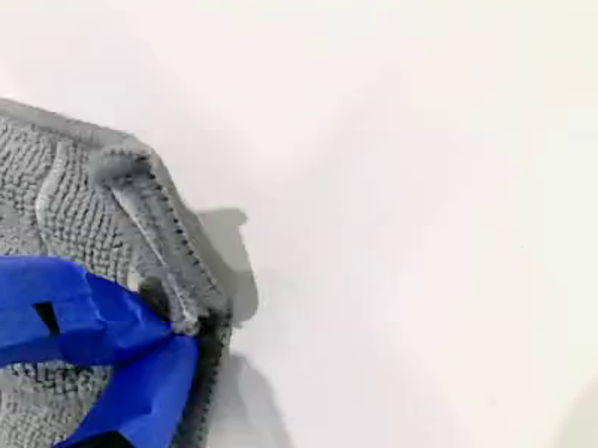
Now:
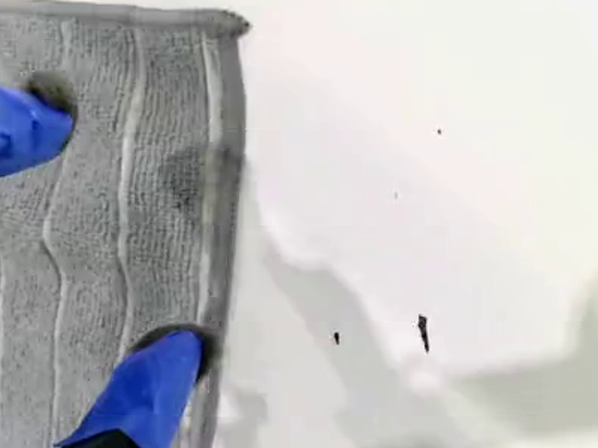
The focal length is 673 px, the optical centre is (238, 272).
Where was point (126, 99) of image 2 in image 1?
moved
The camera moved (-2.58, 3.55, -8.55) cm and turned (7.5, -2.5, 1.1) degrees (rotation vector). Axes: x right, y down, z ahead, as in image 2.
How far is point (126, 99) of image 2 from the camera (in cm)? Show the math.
Same point in image 1: it moved, so can't triangulate
Estimated depth: about 18.2 cm
